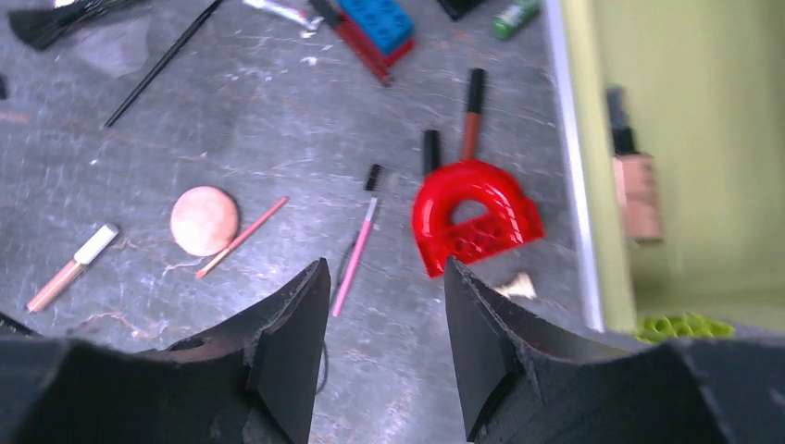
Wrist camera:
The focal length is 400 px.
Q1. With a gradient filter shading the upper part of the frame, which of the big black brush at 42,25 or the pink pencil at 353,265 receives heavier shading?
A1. The big black brush.

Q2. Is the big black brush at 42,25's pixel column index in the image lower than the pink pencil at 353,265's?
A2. Yes.

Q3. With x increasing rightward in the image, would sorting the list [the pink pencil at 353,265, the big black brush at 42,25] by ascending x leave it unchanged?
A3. No.

